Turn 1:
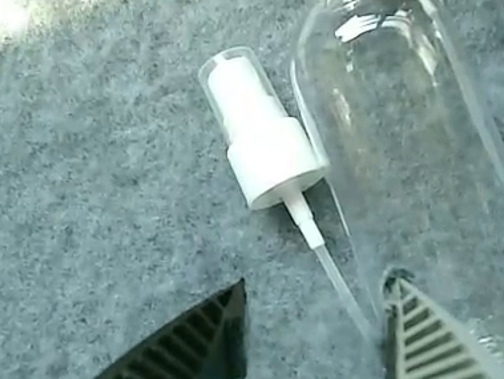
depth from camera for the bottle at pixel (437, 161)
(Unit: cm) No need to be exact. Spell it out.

Sixteen centimetres

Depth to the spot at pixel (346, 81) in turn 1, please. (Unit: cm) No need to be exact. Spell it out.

Seventeen centimetres

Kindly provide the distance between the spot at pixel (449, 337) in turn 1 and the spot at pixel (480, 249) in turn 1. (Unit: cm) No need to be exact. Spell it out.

Six centimetres

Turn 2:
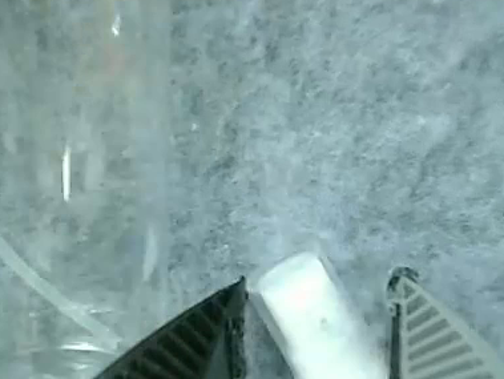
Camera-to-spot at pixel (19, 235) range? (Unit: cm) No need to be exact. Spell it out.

Thirteen centimetres

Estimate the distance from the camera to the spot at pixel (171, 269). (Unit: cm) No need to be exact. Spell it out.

Thirteen centimetres

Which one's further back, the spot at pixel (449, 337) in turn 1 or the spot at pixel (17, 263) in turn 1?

The spot at pixel (17, 263) in turn 1

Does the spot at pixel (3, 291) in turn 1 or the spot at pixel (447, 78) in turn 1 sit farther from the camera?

The spot at pixel (3, 291) in turn 1

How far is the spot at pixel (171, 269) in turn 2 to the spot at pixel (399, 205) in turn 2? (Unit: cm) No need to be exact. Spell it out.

Five centimetres

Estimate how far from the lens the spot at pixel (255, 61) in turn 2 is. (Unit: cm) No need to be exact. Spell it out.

Twelve centimetres

